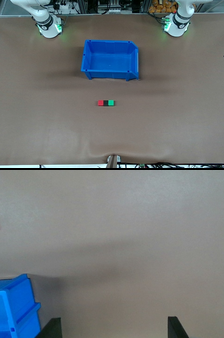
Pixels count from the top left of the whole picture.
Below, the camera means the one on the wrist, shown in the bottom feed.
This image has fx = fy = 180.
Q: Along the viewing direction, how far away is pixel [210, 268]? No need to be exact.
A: About 58 centimetres
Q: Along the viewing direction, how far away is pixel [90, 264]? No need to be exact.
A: About 63 centimetres
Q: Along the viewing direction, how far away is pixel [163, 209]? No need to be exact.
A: About 56 centimetres
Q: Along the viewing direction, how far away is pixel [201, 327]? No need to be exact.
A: About 63 centimetres
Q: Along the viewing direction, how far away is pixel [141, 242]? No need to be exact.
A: About 59 centimetres
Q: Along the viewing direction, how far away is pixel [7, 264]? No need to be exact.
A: About 67 centimetres
